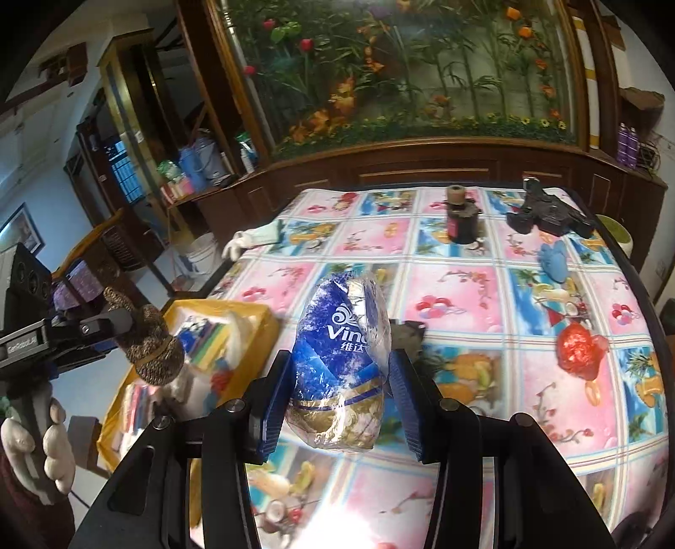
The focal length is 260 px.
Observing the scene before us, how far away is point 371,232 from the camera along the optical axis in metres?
0.49

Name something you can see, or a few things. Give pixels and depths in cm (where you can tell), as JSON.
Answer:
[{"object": "white glove", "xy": [249, 239], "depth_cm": 53.3}, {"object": "red bag", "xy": [576, 349]}, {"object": "blue tissue pack", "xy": [342, 363], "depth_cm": 10.5}, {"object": "blue cloth", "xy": [555, 260], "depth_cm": 26.7}]

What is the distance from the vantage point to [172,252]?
2.10 meters

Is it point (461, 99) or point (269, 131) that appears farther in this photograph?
point (269, 131)

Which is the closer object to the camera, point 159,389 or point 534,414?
point 534,414

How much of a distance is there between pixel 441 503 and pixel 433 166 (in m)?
1.32

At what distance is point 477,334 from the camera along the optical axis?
10.65 inches

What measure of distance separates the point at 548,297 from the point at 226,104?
183.4 centimetres

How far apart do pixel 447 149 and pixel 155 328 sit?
49.97 inches

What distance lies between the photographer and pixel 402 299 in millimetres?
344

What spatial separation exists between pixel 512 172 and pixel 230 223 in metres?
1.68

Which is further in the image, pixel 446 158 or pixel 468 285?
pixel 446 158

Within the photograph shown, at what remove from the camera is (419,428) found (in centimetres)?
6.7

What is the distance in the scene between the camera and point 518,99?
0.77m

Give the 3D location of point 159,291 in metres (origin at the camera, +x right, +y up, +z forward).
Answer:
(-1.908, -0.020, 2.229)

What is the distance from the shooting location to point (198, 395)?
27.6cm

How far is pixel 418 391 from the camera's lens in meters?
0.08

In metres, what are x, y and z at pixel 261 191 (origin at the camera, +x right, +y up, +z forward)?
(-0.493, 0.605, 1.465)
